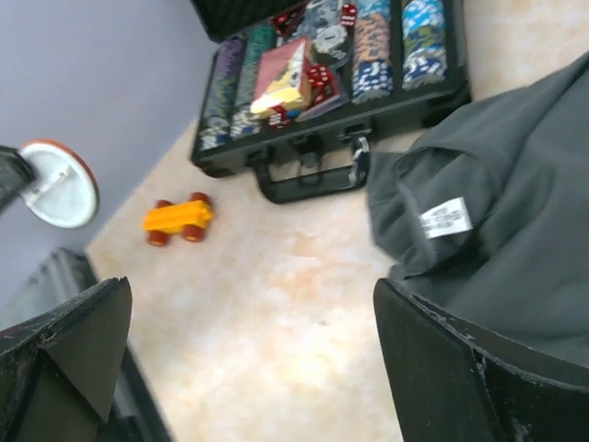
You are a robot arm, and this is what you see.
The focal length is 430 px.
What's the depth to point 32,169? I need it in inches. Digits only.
6.9
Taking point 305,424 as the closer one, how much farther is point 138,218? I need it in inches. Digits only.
10.0
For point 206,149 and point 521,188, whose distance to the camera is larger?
point 206,149
